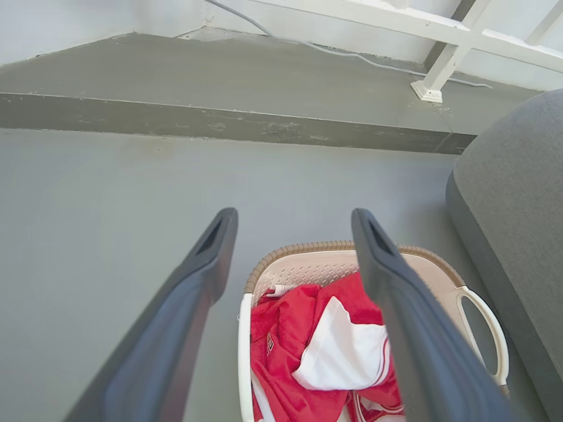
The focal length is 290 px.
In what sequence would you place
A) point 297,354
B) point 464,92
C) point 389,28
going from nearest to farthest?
1. point 297,354
2. point 389,28
3. point 464,92

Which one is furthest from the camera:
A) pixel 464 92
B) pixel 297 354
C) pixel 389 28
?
pixel 464 92

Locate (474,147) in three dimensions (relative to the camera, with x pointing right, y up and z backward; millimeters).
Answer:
(349, 114, -501)

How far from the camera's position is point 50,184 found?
1.502ft

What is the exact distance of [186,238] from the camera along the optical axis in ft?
1.518

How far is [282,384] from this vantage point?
33.4 centimetres

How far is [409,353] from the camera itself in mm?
61

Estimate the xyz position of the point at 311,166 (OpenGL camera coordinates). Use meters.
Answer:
(0.065, 0.096, -0.613)

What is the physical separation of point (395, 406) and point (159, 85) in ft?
2.103

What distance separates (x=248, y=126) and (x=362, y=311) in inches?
16.05

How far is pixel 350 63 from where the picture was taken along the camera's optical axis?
768mm

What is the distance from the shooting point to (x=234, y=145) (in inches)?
23.49

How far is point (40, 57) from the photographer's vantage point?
0.508 m

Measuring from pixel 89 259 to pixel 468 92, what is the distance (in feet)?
3.443

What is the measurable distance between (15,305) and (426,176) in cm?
79.3

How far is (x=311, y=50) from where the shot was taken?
0.759 m

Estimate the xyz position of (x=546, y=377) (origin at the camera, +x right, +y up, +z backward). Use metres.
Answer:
(0.380, -0.240, -0.388)

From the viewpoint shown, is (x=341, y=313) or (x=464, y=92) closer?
(x=341, y=313)

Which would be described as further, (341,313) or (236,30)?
(236,30)

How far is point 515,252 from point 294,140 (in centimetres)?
44.8

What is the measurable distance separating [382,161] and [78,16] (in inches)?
27.63

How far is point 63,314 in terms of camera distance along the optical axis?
368mm
